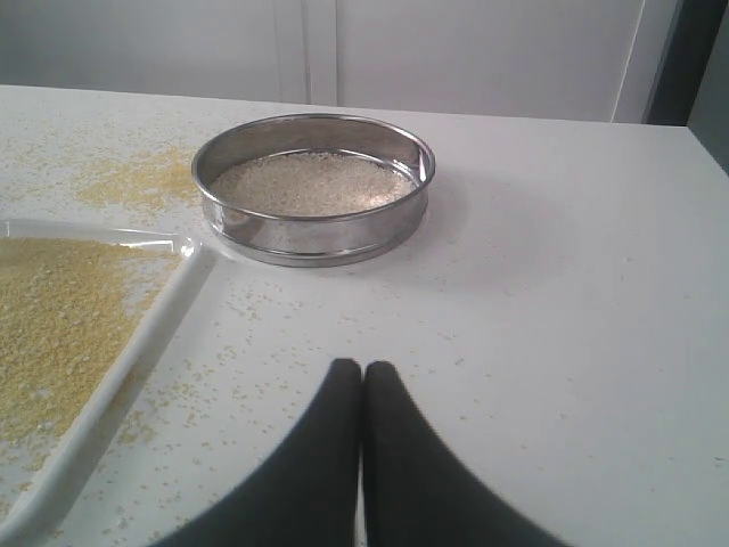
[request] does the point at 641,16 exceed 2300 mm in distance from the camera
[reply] No.
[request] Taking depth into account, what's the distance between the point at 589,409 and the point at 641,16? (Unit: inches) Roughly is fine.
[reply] I'd say 33 in.
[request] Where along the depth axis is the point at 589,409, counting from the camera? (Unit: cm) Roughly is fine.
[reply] It's roughly 33 cm from the lens.
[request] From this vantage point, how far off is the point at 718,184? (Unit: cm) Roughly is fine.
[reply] Approximately 55 cm.
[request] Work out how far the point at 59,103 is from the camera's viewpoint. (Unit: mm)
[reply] The depth is 753 mm.
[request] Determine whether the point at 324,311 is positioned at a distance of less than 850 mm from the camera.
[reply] Yes.
